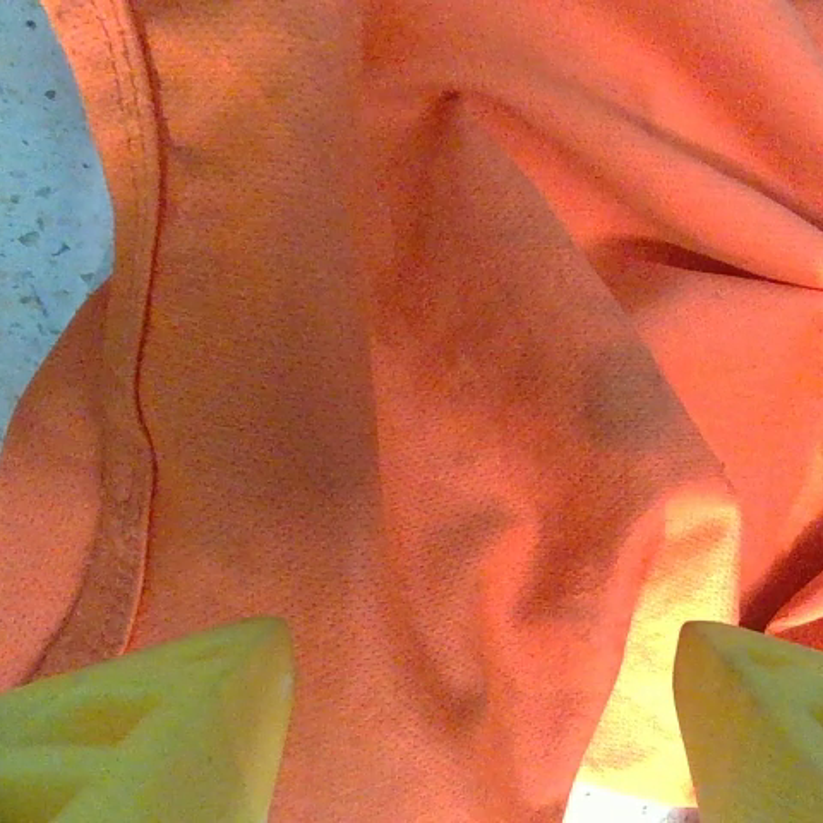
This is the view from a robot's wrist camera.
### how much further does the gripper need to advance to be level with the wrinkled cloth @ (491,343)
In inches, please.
Estimated 3.0 inches.

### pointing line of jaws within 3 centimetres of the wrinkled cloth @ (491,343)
Yes

